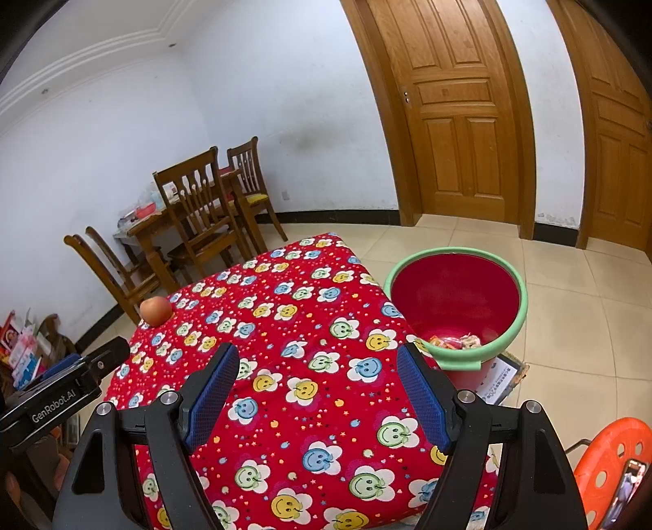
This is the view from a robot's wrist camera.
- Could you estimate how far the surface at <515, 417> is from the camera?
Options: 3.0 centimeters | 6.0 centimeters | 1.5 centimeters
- 6.0 centimeters
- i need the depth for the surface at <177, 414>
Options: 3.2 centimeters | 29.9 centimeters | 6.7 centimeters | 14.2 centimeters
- 6.7 centimeters
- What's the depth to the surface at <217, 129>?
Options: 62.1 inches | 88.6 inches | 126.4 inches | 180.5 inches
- 88.6 inches
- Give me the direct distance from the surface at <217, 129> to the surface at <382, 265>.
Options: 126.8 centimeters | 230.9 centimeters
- 230.9 centimeters
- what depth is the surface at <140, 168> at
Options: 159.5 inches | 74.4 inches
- 74.4 inches
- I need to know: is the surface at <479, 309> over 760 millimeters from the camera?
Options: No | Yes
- No
